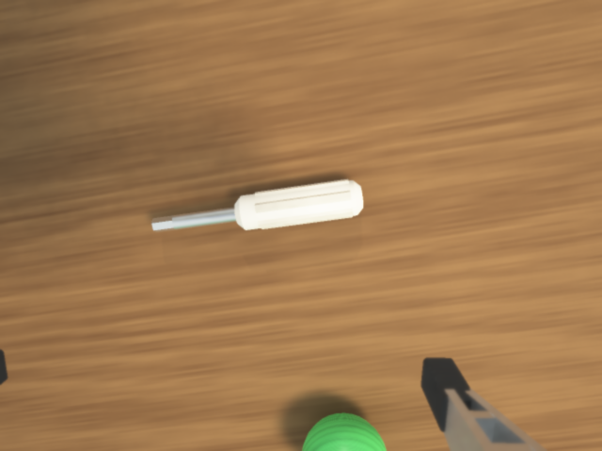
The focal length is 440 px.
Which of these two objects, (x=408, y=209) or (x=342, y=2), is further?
(x=408, y=209)

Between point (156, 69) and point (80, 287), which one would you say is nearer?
point (156, 69)

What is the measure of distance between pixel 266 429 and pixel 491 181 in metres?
0.174

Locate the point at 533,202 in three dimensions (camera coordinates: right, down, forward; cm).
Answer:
(10.7, -1.1, 20.3)

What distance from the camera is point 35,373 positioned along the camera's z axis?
0.782 ft

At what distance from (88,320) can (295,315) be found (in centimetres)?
10.8

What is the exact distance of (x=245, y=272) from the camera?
218mm

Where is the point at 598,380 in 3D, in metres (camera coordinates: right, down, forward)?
(0.153, 0.079, 0.226)

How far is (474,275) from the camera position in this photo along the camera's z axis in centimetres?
21.4

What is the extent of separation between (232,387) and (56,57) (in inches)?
7.13

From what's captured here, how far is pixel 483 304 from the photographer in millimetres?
217

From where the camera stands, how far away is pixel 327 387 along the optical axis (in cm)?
23.3

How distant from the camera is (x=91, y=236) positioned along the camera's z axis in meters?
0.216

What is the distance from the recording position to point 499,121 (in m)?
0.194

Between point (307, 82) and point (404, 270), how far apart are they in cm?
10.0

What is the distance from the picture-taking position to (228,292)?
22.1cm
